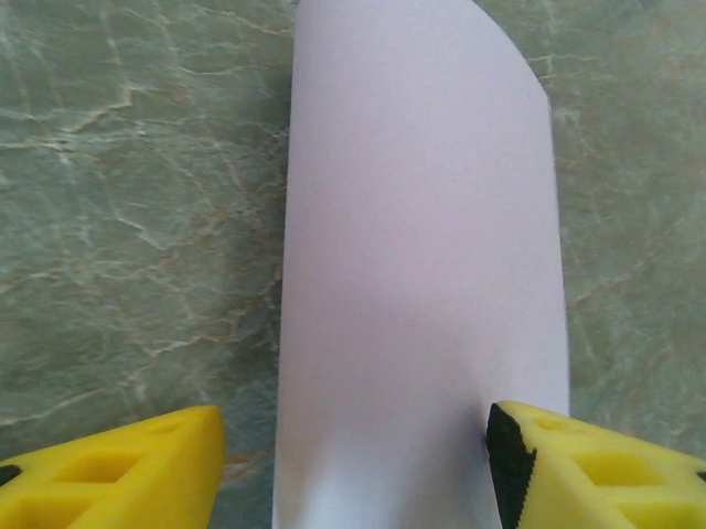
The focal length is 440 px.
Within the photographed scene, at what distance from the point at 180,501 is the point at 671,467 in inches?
3.08

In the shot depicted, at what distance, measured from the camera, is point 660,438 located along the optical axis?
0.704 feet

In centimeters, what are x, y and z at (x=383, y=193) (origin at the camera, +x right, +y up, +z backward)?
(0.8, 1.6, -9.9)

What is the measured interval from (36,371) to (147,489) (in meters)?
0.042

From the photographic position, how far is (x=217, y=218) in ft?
0.374

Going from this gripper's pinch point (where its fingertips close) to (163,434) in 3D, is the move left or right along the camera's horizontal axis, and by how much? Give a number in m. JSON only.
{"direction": "left", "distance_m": 0.034}

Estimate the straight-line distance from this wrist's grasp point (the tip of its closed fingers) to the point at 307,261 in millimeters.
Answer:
37

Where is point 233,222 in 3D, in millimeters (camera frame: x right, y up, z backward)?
(-31, 12, -116)

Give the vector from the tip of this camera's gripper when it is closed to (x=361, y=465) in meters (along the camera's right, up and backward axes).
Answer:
(0.002, -0.006, 0.007)

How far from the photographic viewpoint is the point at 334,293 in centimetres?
9.2

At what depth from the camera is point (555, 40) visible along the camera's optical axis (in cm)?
23.9

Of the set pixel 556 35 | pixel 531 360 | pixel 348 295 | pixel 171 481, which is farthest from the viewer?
pixel 556 35

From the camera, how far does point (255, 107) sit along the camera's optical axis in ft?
0.416

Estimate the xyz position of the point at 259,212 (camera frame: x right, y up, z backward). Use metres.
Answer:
(-0.024, 0.015, -0.121)

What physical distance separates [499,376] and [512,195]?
0.052m

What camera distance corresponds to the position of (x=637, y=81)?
0.960ft

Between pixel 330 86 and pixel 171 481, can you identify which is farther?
pixel 330 86

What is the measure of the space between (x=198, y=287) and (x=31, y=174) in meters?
0.043

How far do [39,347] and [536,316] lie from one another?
0.122 metres

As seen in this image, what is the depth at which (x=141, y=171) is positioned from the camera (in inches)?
4.17

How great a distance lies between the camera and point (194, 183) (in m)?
0.112

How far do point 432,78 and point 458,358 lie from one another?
0.072 meters

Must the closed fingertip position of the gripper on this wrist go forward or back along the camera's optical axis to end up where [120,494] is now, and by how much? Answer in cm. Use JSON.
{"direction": "back", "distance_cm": 3.4}

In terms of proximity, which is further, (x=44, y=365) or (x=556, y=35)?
(x=556, y=35)

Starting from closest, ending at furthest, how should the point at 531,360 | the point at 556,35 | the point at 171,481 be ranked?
the point at 171,481 → the point at 531,360 → the point at 556,35

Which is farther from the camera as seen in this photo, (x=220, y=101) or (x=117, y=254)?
(x=220, y=101)

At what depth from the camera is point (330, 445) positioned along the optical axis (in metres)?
0.087
